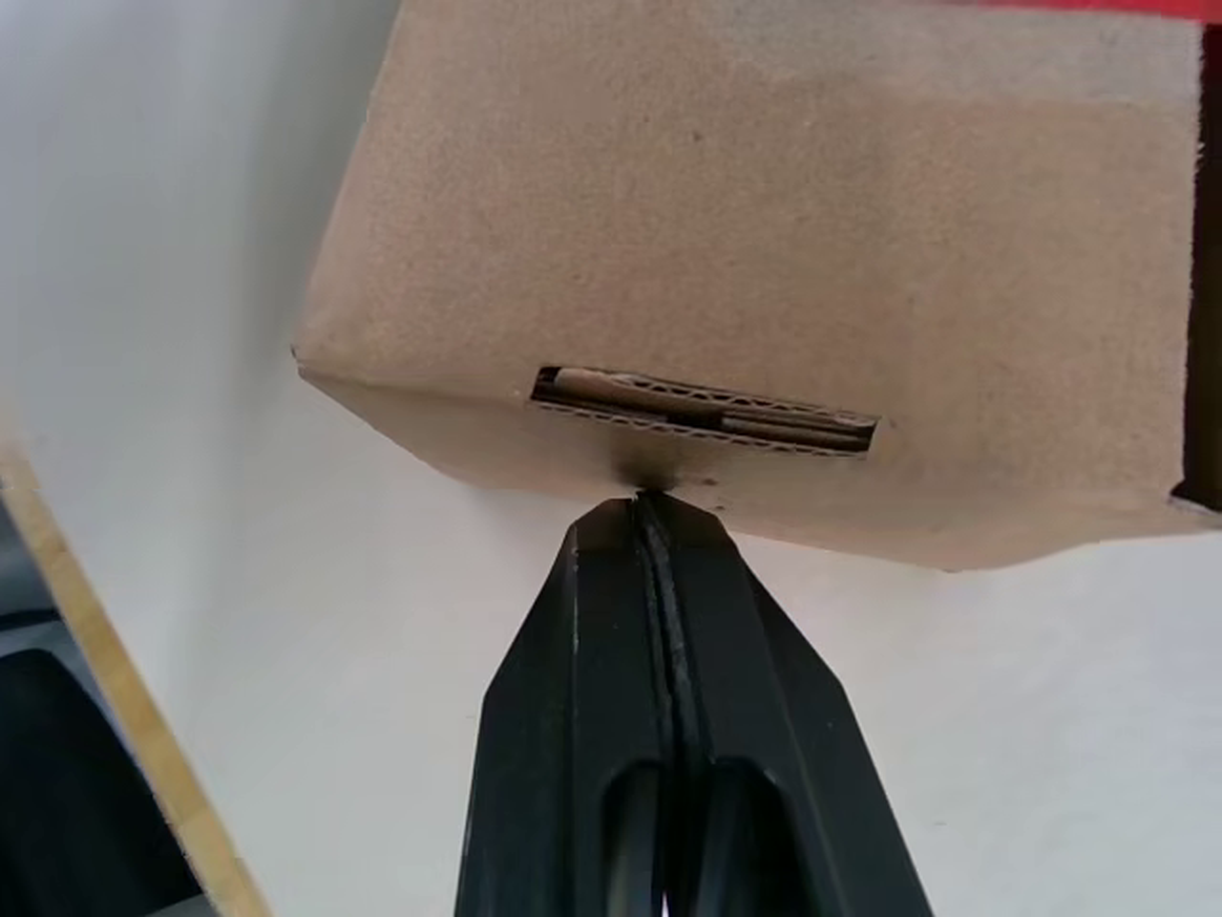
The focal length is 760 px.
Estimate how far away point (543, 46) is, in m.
0.077
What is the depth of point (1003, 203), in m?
0.069
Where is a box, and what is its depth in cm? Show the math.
Location: (833, 272)
Edges: (321, 249), (1191, 301)
Apparent size = sqrt((1191 - 321)^2 + (301 - 249)^2) = 872 px
True size ≈ 8.0 cm
Distance from the camera = focal length * true size / apparent size = 760 * 8.0 / 872 = 7.0 cm
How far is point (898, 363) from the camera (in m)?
0.065
